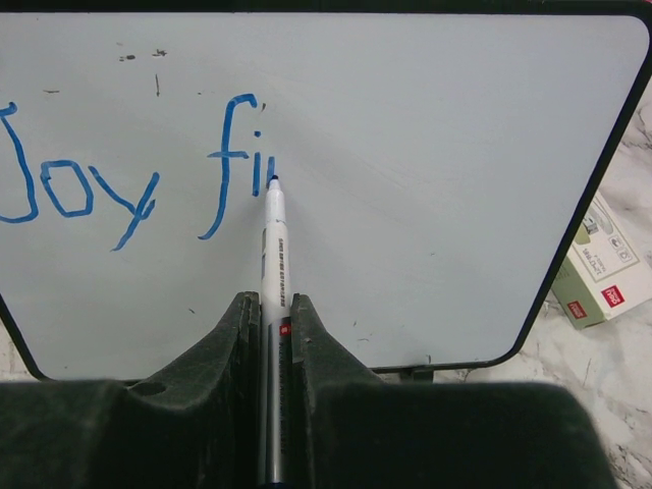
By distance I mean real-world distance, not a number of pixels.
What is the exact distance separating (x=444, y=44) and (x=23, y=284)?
22.0cm

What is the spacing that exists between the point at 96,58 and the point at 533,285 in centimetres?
23.8

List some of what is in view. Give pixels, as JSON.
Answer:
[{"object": "marker", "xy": [274, 246]}]

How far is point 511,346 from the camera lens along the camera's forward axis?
0.930 ft

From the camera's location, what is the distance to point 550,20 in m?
0.167

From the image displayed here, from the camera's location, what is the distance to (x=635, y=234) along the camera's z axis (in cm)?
37.6

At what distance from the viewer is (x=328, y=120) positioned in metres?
0.179

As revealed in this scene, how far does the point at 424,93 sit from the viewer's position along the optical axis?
0.581 feet

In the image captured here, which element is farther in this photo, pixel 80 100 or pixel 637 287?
pixel 637 287

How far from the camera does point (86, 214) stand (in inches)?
7.48

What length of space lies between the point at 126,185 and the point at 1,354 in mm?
186

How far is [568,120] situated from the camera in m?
0.192

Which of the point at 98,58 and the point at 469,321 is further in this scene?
the point at 469,321

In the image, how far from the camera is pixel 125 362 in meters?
0.249

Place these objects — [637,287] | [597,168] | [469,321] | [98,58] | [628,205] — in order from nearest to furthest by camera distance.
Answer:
[98,58] → [597,168] → [469,321] → [637,287] → [628,205]

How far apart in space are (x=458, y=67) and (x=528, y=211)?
8.2 cm

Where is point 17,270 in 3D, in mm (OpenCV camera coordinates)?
(-150, 13, 203)

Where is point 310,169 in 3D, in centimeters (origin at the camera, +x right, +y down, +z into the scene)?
(-0.7, -3.2, 19.0)
